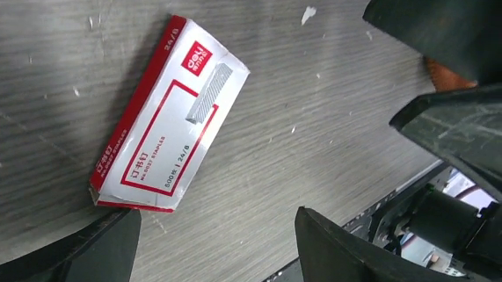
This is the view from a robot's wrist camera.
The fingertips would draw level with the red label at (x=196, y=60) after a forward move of 0.03 meters.
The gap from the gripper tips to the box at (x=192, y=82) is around 0.06 meters.
